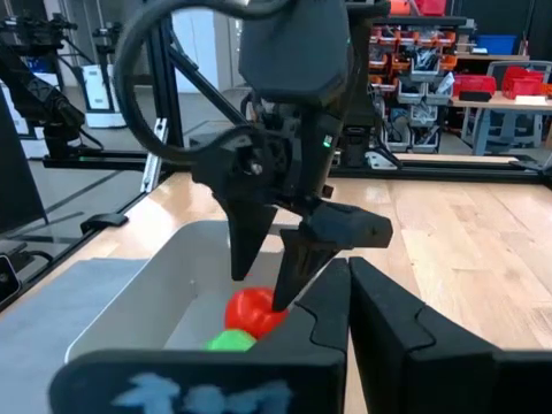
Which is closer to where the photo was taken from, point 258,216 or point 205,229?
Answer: Point 258,216 sits closer.
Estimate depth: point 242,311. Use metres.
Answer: Depth: 0.308 metres.
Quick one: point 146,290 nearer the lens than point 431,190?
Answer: yes
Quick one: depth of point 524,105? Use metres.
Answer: Looks like 2.204 metres.
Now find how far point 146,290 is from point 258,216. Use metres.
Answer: Around 0.108 metres, point to point.
